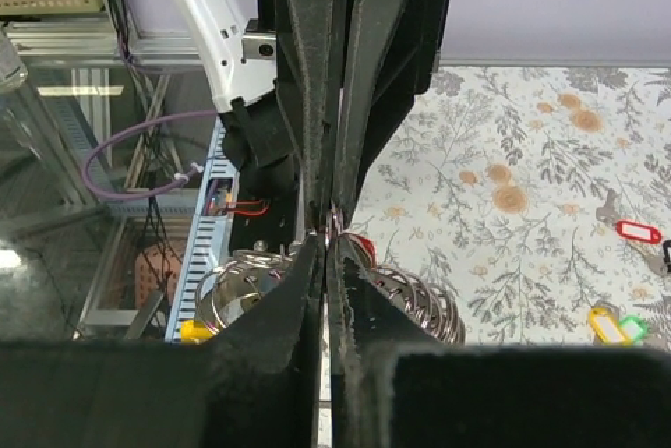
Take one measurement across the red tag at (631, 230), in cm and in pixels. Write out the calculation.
Actual span ≈ 4.9 cm
Edge pixels: (615, 226), (661, 238)
Span in pixels = √((661 - 615)² + (238 - 226)²) = 48 px
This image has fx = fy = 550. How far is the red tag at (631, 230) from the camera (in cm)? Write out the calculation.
Distance = focal length · actual span / span in pixels = 550 · 4.9 / 48 = 56.1 cm
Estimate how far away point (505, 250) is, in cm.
59.2
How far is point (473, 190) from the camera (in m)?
0.65
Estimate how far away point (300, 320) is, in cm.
8.7
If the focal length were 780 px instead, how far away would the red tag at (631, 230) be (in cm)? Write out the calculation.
Distance = focal length · actual span / span in pixels = 780 · 4.9 / 48 = 79.6 cm
